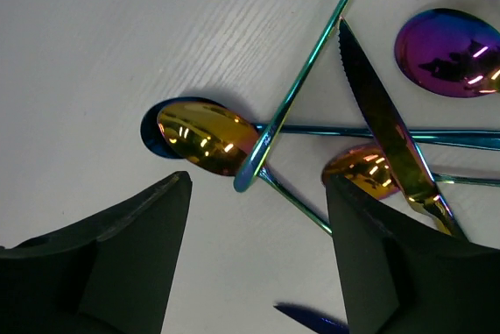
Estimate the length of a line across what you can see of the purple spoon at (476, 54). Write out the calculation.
Real size: about 3.6 cm
Endpoints: (472, 96), (481, 20)
Size in pixels = sqrt((481 - 472)^2 + (96 - 20)^2) = 77 px
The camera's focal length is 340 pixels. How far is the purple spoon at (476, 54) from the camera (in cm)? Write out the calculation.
Depth = focal length * real size / size in pixels = 340 * 3.6 / 77 = 15.9 cm
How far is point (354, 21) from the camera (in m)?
0.178
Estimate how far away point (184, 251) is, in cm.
24.7
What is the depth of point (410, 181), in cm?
19.2
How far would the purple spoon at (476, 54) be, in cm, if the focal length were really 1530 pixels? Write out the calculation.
Depth = focal length * real size / size in pixels = 1530 * 3.6 / 77 = 71.5 cm
